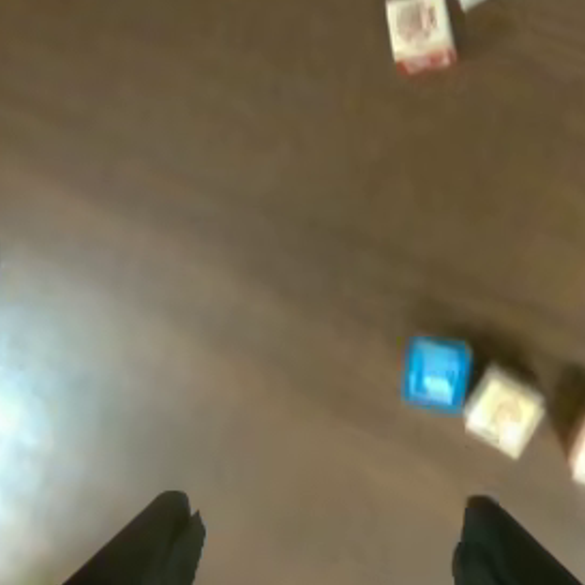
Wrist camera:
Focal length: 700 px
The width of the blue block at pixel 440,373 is 3.4 centimetres.
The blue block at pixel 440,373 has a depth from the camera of 34.5 centimetres.
